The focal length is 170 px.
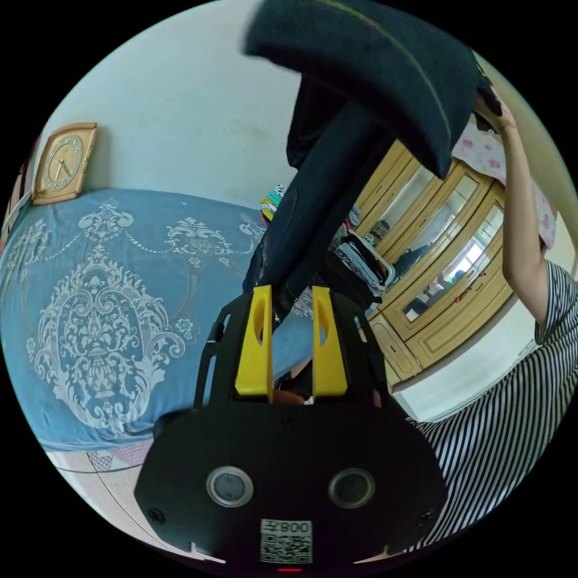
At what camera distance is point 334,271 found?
112.9 centimetres

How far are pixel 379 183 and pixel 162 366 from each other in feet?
8.291

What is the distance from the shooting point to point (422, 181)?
1.432 meters

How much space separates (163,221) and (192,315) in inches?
24.79

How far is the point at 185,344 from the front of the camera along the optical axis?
439 millimetres

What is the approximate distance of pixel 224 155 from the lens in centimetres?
95.3

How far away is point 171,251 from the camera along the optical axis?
2.094ft

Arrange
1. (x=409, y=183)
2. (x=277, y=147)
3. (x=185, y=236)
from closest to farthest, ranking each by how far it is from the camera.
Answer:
(x=185, y=236) → (x=277, y=147) → (x=409, y=183)

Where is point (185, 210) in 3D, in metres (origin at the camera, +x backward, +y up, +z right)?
(-0.893, 0.542, -0.695)

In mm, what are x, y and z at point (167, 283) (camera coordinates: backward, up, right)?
(-531, 37, -470)

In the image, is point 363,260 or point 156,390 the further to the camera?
point 363,260

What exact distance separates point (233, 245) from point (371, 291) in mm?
1091

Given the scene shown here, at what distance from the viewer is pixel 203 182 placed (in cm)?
103.5

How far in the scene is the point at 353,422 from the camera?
0.046 meters

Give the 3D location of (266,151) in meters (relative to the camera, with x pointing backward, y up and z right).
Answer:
(-1.098, 1.182, -0.215)

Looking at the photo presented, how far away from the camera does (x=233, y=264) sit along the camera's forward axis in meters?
0.826

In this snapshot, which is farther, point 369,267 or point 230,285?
point 369,267

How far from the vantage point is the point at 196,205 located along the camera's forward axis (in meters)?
1.003

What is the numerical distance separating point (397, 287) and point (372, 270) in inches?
28.04

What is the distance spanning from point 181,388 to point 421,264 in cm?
221.2

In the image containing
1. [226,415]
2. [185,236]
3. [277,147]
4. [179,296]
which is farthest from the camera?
[277,147]

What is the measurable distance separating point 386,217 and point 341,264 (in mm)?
1281

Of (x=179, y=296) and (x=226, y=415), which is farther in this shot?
(x=179, y=296)
